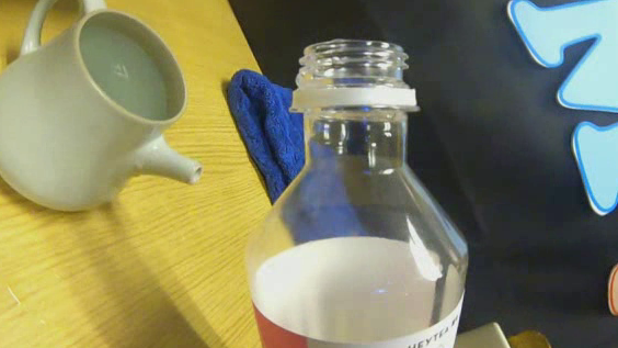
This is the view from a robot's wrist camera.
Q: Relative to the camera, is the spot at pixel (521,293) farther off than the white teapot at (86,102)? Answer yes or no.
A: yes
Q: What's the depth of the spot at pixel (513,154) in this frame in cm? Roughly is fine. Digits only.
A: 38
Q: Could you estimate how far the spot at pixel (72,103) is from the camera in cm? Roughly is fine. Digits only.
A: 9
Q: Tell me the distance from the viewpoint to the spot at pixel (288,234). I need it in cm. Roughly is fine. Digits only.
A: 8
